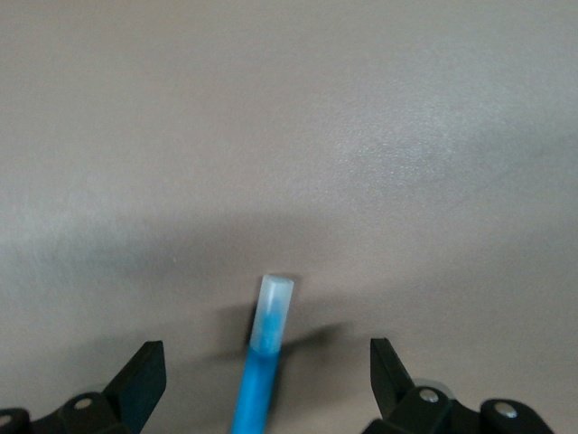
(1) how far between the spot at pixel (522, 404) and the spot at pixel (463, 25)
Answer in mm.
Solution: Roughly 170 millimeters in a straight line.
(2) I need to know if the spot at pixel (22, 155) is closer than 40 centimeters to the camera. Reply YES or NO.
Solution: YES
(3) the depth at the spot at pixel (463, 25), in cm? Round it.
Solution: 18 centimeters.
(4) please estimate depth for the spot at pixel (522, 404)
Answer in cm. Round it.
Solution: Looks like 10 centimeters.
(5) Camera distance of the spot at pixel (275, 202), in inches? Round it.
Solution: 7 inches from the camera.
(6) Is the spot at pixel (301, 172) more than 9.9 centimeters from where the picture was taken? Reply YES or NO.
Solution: YES
